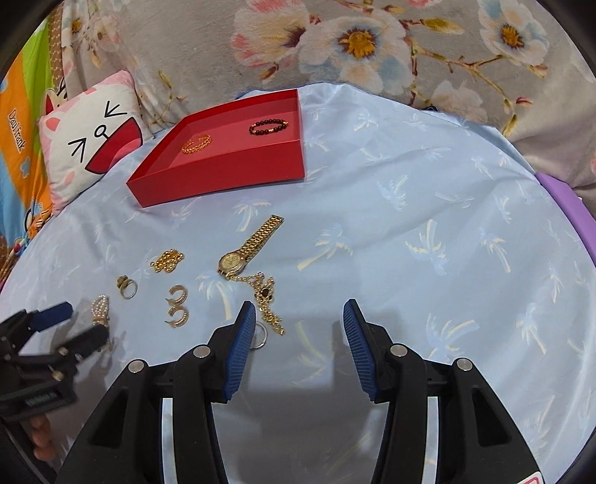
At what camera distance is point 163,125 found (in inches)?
21.17

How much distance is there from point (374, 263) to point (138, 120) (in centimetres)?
69.8

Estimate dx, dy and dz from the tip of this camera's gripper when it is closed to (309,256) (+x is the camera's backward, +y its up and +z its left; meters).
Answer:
(-0.056, 0.031, -0.007)

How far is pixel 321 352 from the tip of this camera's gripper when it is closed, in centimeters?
3.0

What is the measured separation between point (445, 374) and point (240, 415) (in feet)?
0.367

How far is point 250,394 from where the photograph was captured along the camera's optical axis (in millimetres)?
117

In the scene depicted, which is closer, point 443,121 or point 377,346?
point 377,346

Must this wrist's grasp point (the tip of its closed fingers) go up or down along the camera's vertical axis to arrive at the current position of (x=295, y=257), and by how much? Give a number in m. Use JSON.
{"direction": "up", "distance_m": 0.031}

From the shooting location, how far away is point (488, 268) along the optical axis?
0.155m

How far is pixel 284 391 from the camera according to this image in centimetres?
11.7

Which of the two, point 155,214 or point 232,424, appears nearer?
point 232,424

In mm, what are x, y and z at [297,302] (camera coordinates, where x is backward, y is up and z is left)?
(-159, -36, 2)

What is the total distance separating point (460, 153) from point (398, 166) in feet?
0.390

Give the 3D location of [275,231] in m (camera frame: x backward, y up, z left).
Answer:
(-0.210, 0.017, 0.022)

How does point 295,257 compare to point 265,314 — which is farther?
point 295,257

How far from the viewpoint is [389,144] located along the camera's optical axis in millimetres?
286

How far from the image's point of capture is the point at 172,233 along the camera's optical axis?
0.742 feet

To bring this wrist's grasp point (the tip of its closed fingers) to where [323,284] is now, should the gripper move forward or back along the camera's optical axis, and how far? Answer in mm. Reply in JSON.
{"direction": "forward", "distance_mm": 36}

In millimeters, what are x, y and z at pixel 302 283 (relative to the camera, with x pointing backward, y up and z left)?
(-168, -25, -2)

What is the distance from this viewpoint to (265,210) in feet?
0.761

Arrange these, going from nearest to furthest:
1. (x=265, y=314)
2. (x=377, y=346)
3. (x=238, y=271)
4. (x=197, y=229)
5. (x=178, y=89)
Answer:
(x=377, y=346)
(x=265, y=314)
(x=238, y=271)
(x=197, y=229)
(x=178, y=89)

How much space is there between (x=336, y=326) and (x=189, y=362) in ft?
0.324

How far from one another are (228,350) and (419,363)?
7.2 centimetres

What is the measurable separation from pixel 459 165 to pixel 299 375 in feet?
1.029

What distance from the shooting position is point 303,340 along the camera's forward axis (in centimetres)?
13.9

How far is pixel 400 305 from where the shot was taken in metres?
0.147

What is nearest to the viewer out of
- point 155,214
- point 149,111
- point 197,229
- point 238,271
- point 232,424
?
point 232,424
